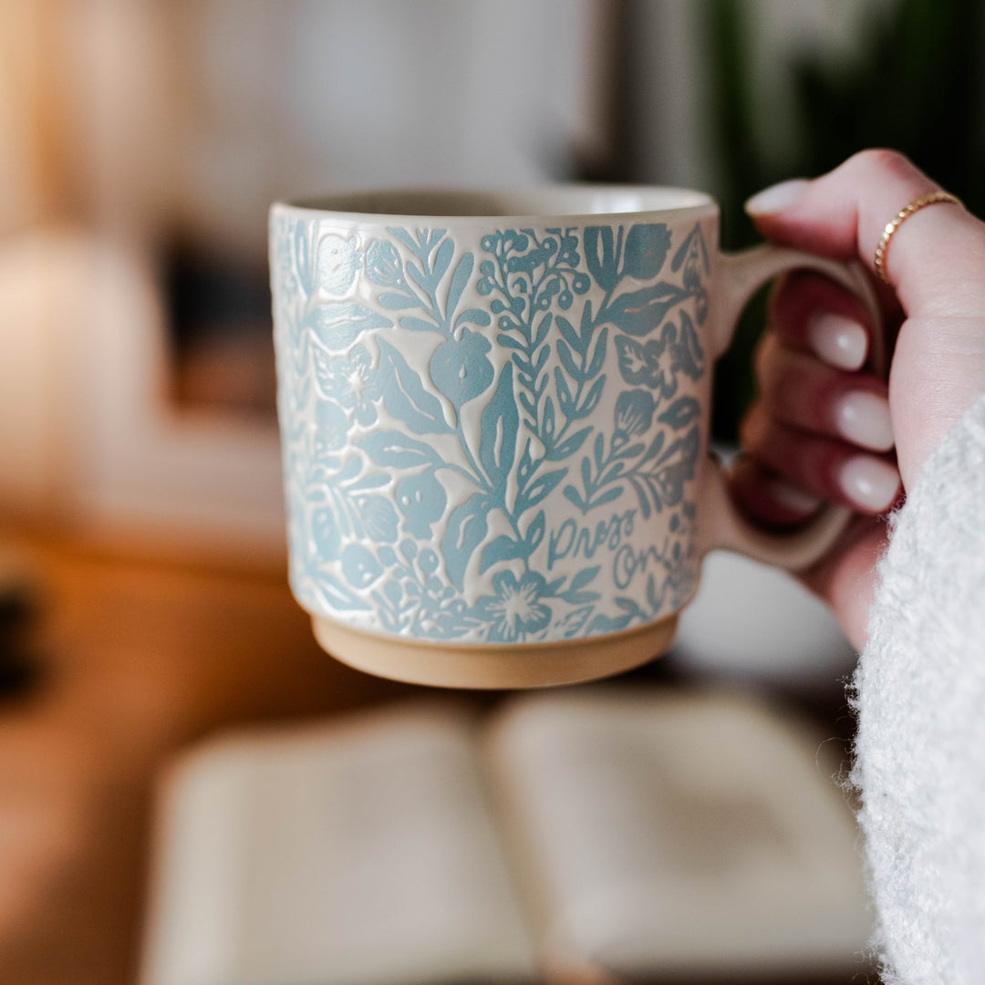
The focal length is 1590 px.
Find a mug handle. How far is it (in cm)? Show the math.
Position in the image: (713, 485)
Edges: (763, 563), (793, 249)
Span in pixels = √((793 − 763)² + (563 − 249)²) = 315 px
Real span ≈ 6.4 cm
Distance = focal length × real span ÷ span in pixels = 1590 × 6.4 ÷ 315 = 32.3 cm
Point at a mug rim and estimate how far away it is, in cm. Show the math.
Position in the image: (546, 194)
Edges: (271, 206), (716, 202)
Span in pixels = √((716 − 271)² + (206 − 202)²) = 445 px
Real span ≈ 9.5 cm
Distance = focal length × real span ÷ span in pixels = 1590 × 9.5 ÷ 445 = 33.9 cm
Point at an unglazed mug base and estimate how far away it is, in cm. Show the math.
Position in the image: (494, 657)
Edges: (323, 648), (663, 651)
Span in pixels = √((663 − 323)² + (651 − 648)²) = 340 px
Real span ≈ 6.5 cm
Distance = focal length × real span ÷ span in pixels = 1590 × 6.5 ÷ 340 = 30.4 cm
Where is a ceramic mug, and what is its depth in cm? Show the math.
Position in the image: (512, 422)
Edges: (442, 684), (570, 186)
Span in pixels = √((570 − 442)² + (684 − 186)²) = 514 px
Real span ≈ 9.5 cm
Distance = focal length × real span ÷ span in pixels = 1590 × 9.5 ÷ 514 = 29.4 cm
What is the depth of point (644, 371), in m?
0.292
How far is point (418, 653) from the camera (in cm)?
30.1
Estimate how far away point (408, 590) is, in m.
0.296
